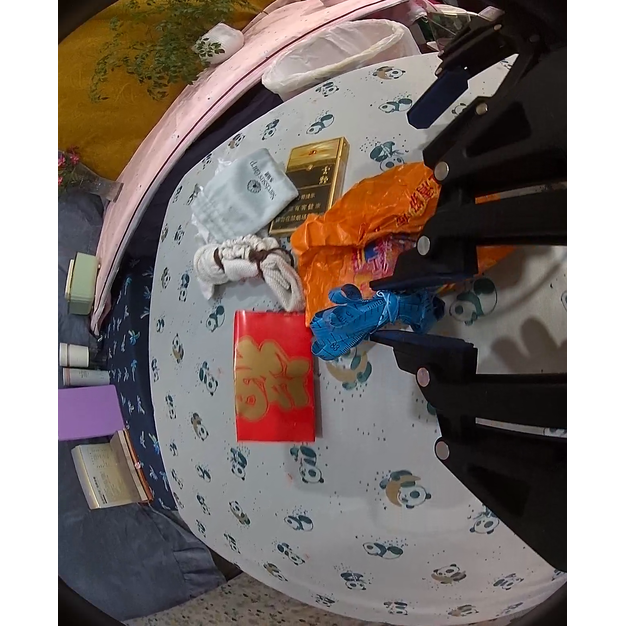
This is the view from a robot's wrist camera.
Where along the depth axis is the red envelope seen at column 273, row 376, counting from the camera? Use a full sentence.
The distance from the camera to the red envelope seen at column 273, row 376 is 0.157m.
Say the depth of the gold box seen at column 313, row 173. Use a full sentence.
Measured from the camera, the gold box seen at column 313, row 173 is 0.181m away.
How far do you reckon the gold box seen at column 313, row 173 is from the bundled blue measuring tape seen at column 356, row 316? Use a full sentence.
The 3D distance between the gold box seen at column 313, row 173 and the bundled blue measuring tape seen at column 356, row 316 comes to 0.138m.
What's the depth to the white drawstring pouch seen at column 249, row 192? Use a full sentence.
The distance from the camera to the white drawstring pouch seen at column 249, row 192 is 0.193m.
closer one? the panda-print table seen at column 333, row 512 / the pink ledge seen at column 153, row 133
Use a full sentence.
Of the panda-print table seen at column 333, row 512 and the pink ledge seen at column 153, row 133, nearest the camera position is the panda-print table.
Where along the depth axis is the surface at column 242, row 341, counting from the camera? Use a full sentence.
The photo places the surface at column 242, row 341 at a depth of 0.158m.
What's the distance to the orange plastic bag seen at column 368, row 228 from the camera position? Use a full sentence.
The depth of the orange plastic bag seen at column 368, row 228 is 0.145m.
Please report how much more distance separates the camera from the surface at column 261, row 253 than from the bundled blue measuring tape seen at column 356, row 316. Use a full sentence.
In this image, the surface at column 261, row 253 is behind the bundled blue measuring tape seen at column 356, row 316 by roughly 0.064m.
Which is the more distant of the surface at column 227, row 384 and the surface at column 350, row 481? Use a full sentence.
As for the surface at column 227, row 384 and the surface at column 350, row 481, the farther away is the surface at column 227, row 384.
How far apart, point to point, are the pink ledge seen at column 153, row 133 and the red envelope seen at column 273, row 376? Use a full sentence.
A straight line from the pink ledge seen at column 153, row 133 to the red envelope seen at column 273, row 376 would be 1.091m long.
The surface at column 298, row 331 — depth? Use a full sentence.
Seen from the camera, the surface at column 298, row 331 lies at a depth of 0.166m.
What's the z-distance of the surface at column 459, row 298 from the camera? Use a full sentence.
Along the camera's viewing axis, the surface at column 459, row 298 is 0.129m out.
